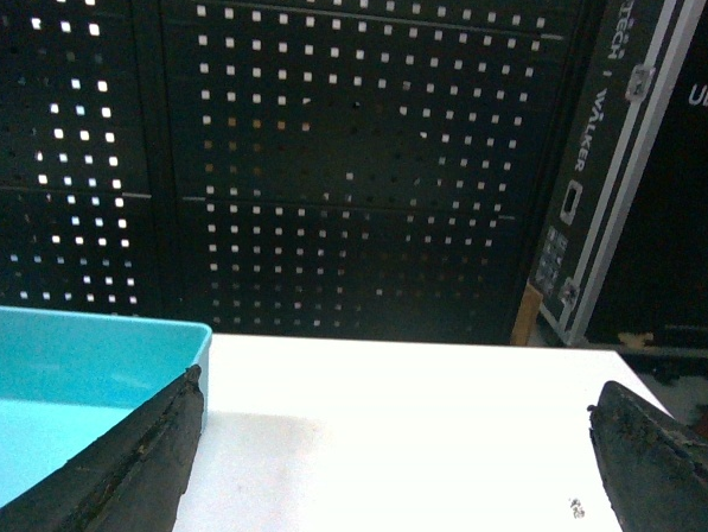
In this image, is the surface at (24, 119) over 0.97 metres away from the camera? True or false?
Answer: false
Which one is less deep in the scene, the surface at (349, 372) or the surface at (624, 182)? Reply in plain English.
Answer: The closer one is the surface at (349, 372).
What depth would a depth sensor at the camera report for the surface at (638, 416), in meters? Reply in plain English.
Answer: I'd say 0.085 metres.
Find the distance between the surface at (196, 304) and the surface at (24, 119). Give it in meters. Reply in plain English.
Answer: I'd say 0.379 metres.
what is distance of the surface at (196, 304) to the camera
Give it in meters. Reply in plain English.
Answer: The camera is 0.853 metres from the surface at (196, 304).
Looking from the camera, how much further away is the surface at (477, 393) than the surface at (389, 500), in meters? Reply in plain English.
Answer: Approximately 0.128 metres.
